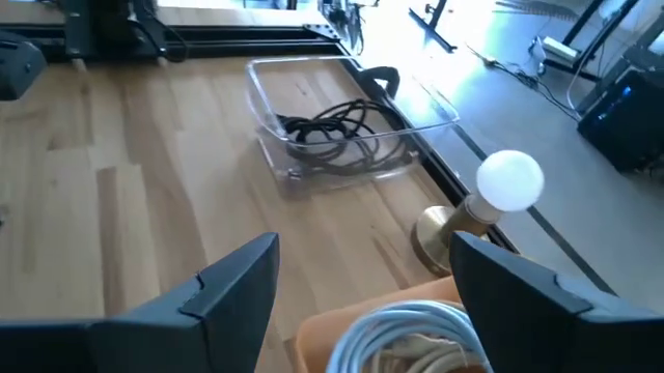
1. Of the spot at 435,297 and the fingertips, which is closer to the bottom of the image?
The spot at 435,297.
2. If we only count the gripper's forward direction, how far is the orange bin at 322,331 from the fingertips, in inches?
4.0 in.
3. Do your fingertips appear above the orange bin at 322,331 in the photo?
Yes.
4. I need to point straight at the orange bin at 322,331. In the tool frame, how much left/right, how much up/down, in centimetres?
2.3 cm left, then 13.2 cm down.
